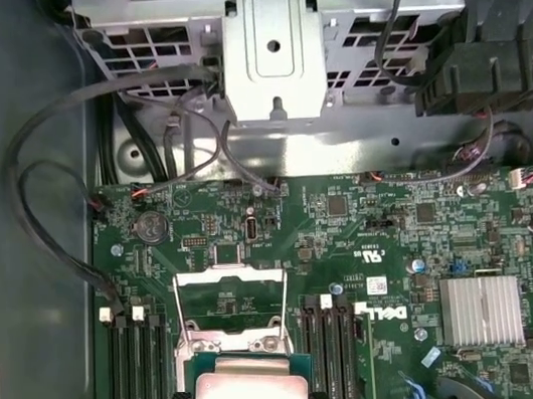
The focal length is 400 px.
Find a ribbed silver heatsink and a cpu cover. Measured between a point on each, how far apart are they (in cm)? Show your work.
Ribbed silver heatsink: at (480, 310), depth ≈ 24.5 cm
Cpu cover: at (231, 341), depth ≈ 24.8 cm
Difference in the image plane ≈ 15.6 cm
Depth difference = 24.8 - 24.5 = 0.3 cm
Straight-line distance = √(difference in the image plane² + depth difference²) = √(15.6² + 0.3²) = 15.6 cm
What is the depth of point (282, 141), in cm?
28.2
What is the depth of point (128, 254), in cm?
26.2
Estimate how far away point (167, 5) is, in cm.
19.3
